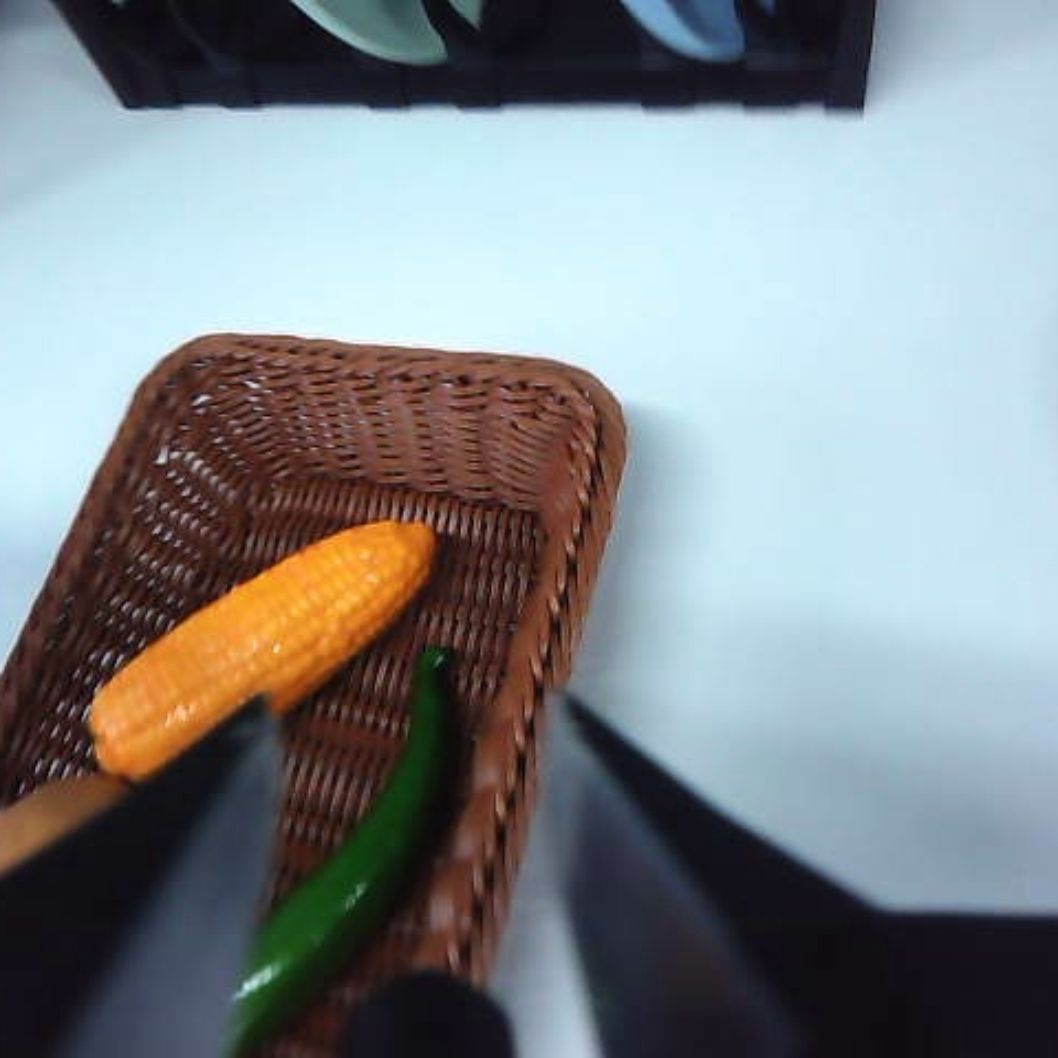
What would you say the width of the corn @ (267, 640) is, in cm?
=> Somewhere near 4.4cm.
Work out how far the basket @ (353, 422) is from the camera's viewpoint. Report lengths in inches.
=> Estimated at 15.1in.
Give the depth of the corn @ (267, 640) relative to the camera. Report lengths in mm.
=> The camera is 330mm from the corn @ (267, 640).
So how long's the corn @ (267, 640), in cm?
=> I make the corn @ (267, 640) about 13.3cm.
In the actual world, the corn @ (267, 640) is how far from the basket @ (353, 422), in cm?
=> roughly 9.8cm
